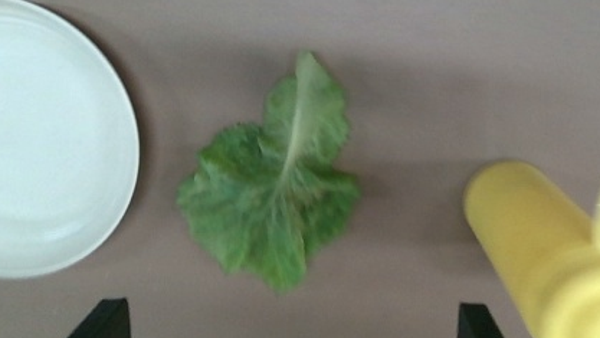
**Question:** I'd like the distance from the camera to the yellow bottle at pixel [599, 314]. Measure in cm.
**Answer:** 23.2 centimetres

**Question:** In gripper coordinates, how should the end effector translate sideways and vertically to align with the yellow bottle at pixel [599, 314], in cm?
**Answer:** right: 12.2 centimetres; down: 3.2 centimetres

